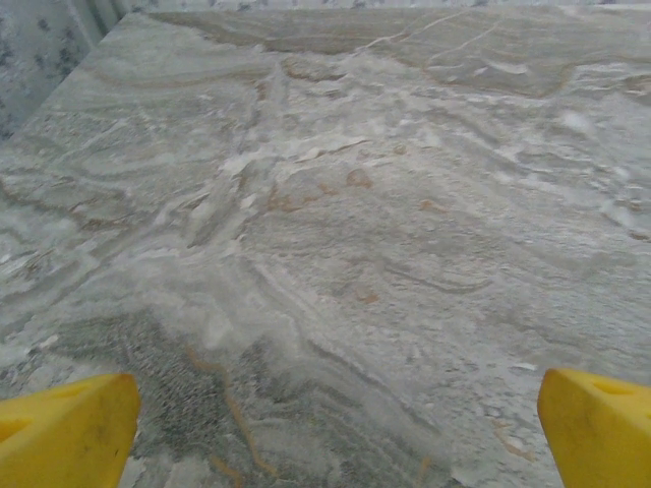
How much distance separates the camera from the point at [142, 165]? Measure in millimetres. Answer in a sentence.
The depth of the point at [142, 165] is 240 millimetres.
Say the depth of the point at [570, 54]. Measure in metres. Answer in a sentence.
The distance from the camera to the point at [570, 54] is 0.288 metres.
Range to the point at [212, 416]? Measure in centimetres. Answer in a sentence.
The point at [212, 416] has a depth from the camera of 14.7 centimetres.
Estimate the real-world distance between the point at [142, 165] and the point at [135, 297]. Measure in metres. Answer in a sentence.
The 3D distance between the point at [142, 165] and the point at [135, 297] comes to 0.096 metres.
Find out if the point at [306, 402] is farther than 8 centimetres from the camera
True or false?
True
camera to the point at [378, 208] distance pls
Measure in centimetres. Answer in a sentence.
The point at [378, 208] is at a depth of 20.6 centimetres.
